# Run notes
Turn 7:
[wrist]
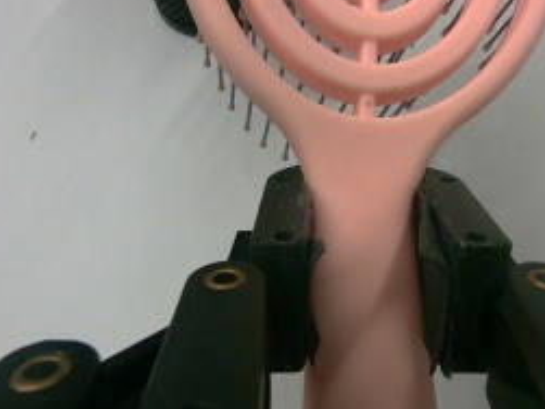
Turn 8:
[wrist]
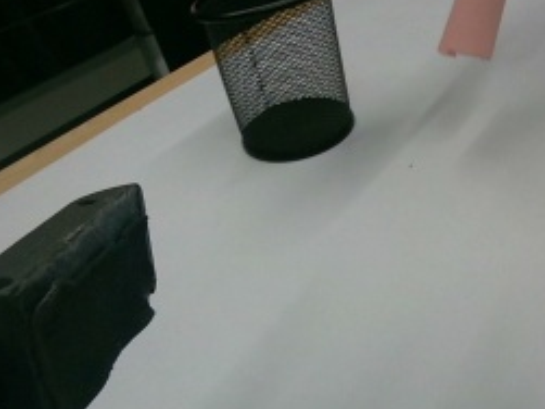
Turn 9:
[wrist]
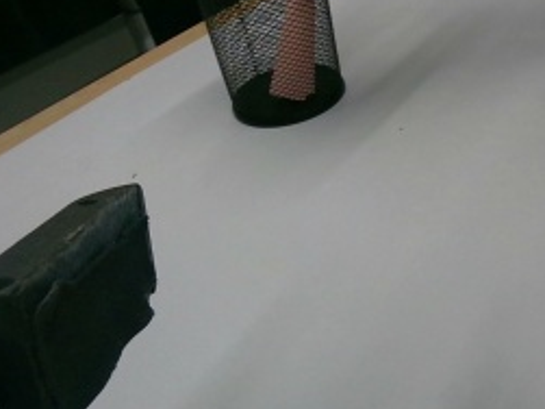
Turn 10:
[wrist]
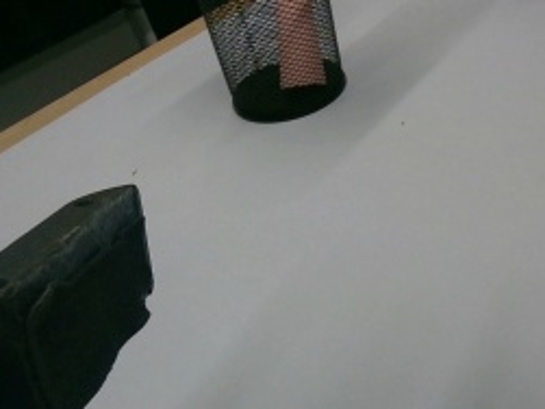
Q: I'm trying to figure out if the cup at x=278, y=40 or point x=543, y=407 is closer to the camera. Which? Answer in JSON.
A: {"answer": "point x=543, y=407"}
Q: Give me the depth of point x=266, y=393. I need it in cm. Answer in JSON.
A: {"answer_cm": 16.4}
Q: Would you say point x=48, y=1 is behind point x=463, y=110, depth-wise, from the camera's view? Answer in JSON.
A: {"answer": true}
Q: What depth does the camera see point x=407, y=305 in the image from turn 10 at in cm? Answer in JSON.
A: {"answer_cm": 17.5}
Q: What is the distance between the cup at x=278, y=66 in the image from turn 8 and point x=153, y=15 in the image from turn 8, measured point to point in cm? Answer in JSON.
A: {"answer_cm": 168.8}
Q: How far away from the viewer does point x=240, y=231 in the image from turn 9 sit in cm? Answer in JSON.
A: {"answer_cm": 24.2}
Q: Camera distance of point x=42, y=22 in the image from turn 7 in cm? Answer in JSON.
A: {"answer_cm": 27.4}
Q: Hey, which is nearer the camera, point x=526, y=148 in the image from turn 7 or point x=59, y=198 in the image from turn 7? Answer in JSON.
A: {"answer": "point x=526, y=148 in the image from turn 7"}
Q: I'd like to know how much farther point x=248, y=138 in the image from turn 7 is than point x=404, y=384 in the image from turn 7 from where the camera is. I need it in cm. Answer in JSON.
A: {"answer_cm": 11.7}
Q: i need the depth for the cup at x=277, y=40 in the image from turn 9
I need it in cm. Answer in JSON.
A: {"answer_cm": 28.8}
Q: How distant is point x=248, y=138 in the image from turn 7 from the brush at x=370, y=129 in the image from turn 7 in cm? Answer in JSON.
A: {"answer_cm": 11.2}
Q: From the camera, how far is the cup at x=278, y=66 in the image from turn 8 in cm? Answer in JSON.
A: {"answer_cm": 28.4}
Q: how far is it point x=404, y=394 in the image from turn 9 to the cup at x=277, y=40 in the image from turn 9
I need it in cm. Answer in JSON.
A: {"answer_cm": 21.7}
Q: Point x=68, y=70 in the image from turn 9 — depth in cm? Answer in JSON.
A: {"answer_cm": 178.2}
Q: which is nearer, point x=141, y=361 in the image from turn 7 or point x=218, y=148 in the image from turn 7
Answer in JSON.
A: {"answer": "point x=141, y=361 in the image from turn 7"}
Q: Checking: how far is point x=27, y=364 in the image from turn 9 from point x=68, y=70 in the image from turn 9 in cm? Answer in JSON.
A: {"answer_cm": 191.0}
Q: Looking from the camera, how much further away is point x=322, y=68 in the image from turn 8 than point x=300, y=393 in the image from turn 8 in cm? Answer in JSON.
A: {"answer_cm": 11.4}
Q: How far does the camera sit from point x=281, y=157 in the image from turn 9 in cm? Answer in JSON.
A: {"answer_cm": 28.7}
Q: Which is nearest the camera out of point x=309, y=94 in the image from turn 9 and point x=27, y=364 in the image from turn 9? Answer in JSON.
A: {"answer": "point x=27, y=364 in the image from turn 9"}
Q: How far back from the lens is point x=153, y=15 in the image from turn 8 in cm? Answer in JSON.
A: {"answer_cm": 180.0}
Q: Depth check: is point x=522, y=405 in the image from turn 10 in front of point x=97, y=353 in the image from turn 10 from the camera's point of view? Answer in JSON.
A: {"answer": false}
